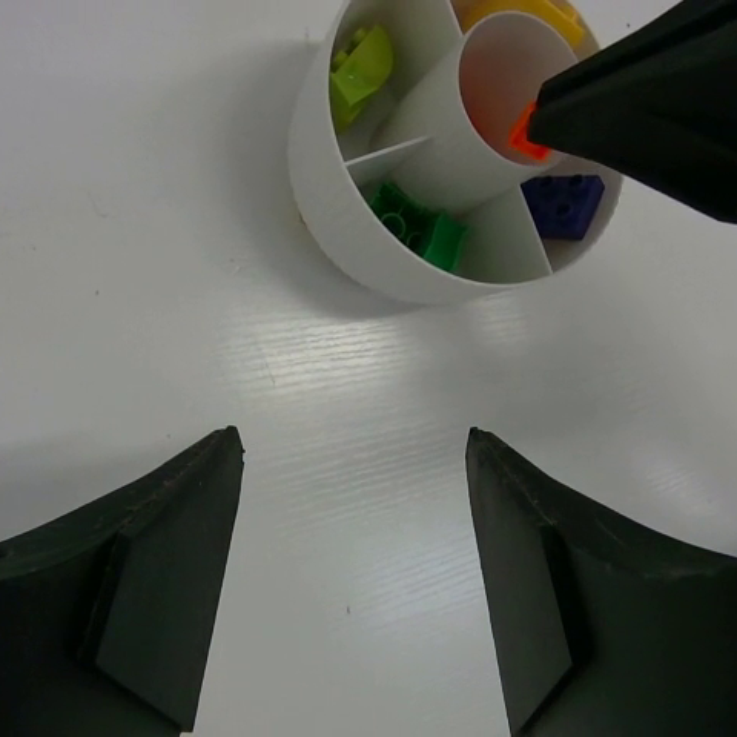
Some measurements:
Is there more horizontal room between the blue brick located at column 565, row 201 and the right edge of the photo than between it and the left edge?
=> No.
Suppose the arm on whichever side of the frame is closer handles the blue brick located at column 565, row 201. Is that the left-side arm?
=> No.
